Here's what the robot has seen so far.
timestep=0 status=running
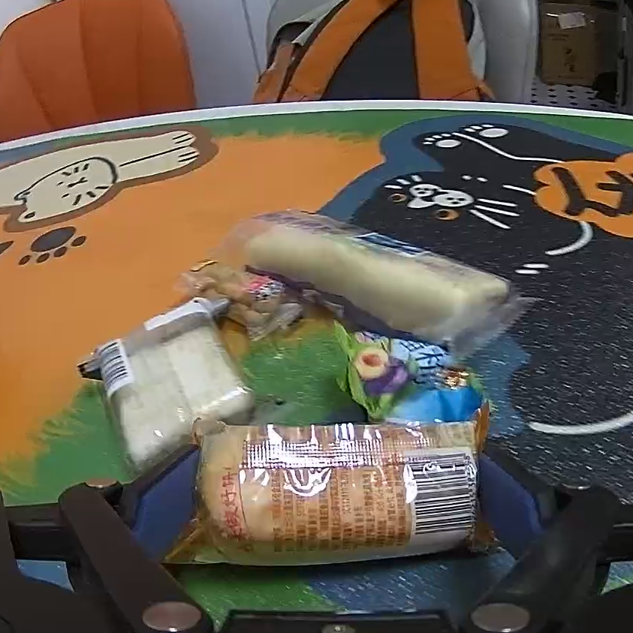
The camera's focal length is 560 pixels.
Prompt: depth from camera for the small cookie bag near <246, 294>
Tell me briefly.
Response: Looks like 24.4 centimetres.

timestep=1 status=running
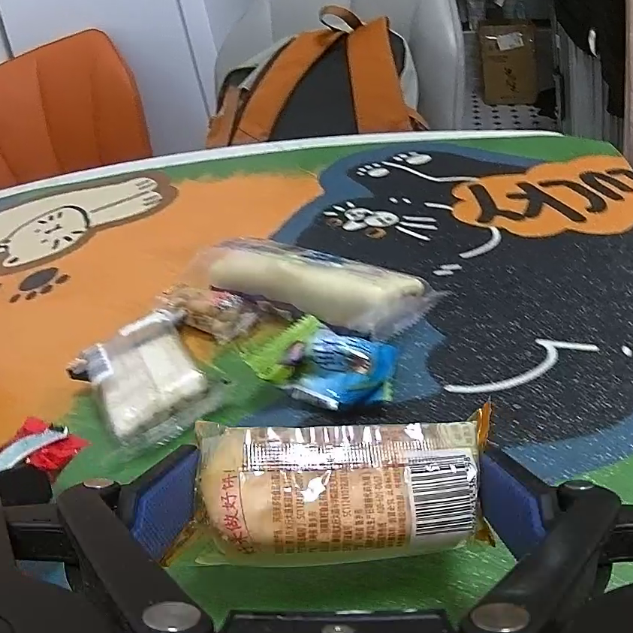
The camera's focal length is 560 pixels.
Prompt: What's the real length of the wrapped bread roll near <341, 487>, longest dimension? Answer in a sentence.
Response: I make the wrapped bread roll near <341, 487> about 6.5 centimetres.

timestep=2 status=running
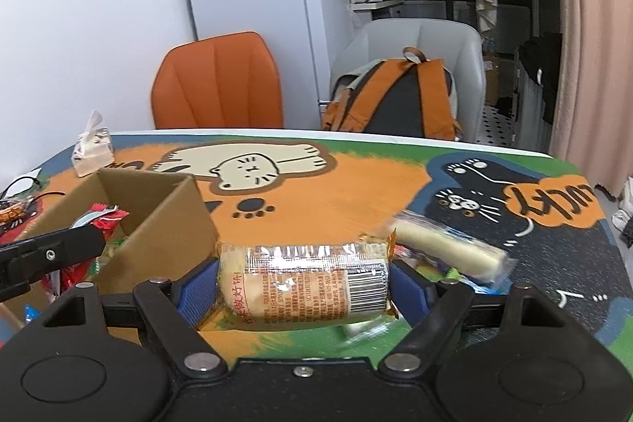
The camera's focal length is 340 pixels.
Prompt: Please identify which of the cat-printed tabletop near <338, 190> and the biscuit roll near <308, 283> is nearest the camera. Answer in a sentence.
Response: It looks like the biscuit roll is nearer.

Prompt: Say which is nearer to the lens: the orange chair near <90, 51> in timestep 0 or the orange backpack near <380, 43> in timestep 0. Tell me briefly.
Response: The orange backpack, I think.

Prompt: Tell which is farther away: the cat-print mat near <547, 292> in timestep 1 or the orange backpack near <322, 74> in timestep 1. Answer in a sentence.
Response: The orange backpack, it's more distant.

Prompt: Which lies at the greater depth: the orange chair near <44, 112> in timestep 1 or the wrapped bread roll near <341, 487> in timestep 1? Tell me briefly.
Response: Looks like the orange chair.

